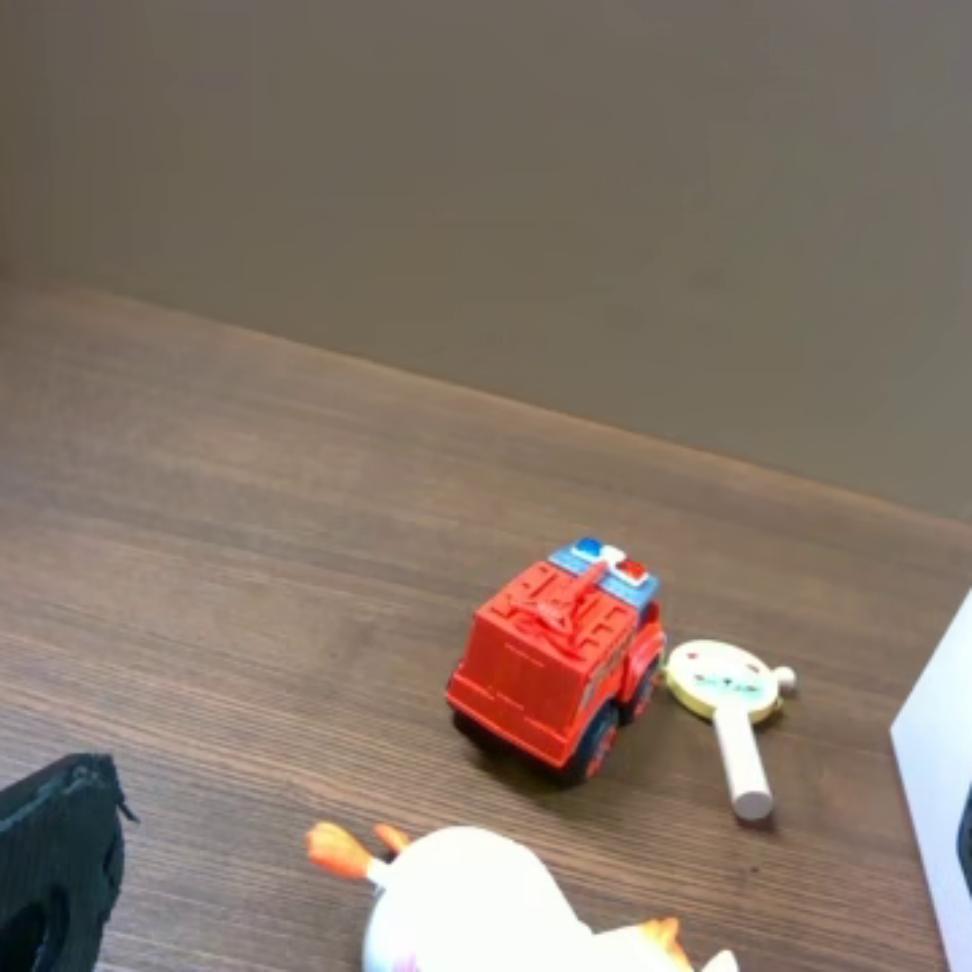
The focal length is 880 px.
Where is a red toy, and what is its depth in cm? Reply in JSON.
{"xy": [565, 646], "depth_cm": 29.7}
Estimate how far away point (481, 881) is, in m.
0.230
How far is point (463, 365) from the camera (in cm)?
62.4
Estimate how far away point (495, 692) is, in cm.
31.3
